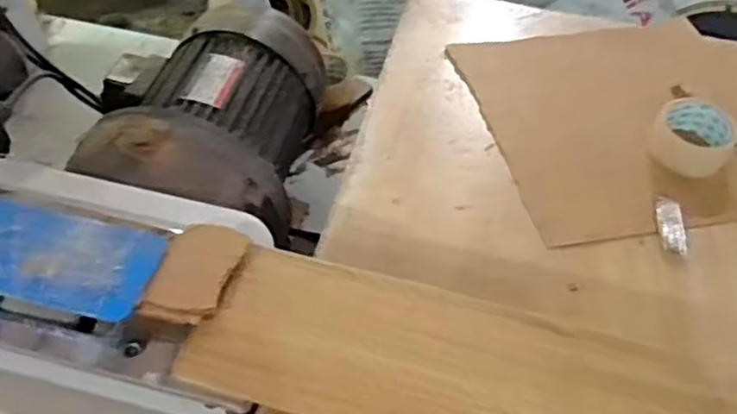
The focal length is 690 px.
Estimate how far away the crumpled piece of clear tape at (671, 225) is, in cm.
75.7
